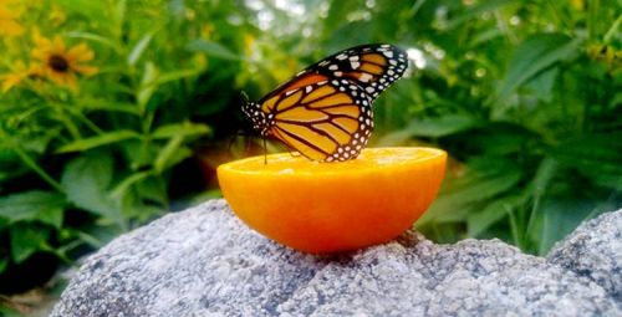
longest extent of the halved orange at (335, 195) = 6.4 cm.
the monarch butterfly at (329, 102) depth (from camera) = 38.2 cm.
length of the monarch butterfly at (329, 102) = 5.6 cm.
